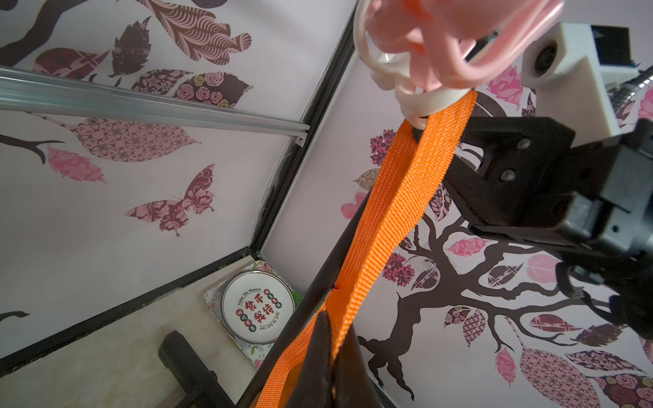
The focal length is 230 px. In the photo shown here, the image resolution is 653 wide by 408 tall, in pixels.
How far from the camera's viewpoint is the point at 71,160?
30.9 cm

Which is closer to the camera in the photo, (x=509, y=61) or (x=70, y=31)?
(x=509, y=61)

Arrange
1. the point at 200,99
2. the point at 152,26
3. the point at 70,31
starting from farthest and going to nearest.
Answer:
the point at 200,99, the point at 152,26, the point at 70,31

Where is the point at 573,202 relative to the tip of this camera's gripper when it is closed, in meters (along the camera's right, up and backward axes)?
(0.122, 0.047, -0.019)

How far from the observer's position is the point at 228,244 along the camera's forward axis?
721 millimetres

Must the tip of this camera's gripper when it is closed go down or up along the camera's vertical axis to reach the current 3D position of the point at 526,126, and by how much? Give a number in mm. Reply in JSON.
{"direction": "up", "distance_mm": 91}

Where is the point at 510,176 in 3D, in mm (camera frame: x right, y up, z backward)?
(113, 11, -141)

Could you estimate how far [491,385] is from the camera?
21.21 inches

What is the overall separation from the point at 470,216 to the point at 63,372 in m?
0.62

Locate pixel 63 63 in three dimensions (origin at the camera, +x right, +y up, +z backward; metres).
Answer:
(-0.291, 0.136, -0.249)

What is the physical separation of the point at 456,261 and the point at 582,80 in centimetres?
47.1

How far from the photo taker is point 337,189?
0.66 metres

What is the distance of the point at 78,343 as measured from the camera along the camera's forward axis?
0.40 m

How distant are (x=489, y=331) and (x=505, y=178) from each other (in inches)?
21.72

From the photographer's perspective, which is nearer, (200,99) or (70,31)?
(70,31)

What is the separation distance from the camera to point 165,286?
561 mm

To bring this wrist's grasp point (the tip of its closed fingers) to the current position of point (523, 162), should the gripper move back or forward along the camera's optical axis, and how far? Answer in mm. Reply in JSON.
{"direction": "forward", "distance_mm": 44}

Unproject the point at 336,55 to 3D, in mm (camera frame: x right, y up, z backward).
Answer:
(20, 329, -572)

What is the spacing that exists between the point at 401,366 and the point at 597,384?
389 millimetres

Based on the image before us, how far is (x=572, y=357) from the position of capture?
46.2cm

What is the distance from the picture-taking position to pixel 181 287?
22.58 inches

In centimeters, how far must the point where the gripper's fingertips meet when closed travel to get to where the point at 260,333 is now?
56.8

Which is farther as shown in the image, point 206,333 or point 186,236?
point 186,236

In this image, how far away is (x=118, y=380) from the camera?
1.287 ft

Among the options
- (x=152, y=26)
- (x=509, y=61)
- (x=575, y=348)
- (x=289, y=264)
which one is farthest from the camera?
(x=289, y=264)

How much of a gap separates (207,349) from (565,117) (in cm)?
64.7

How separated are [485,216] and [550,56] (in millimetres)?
111
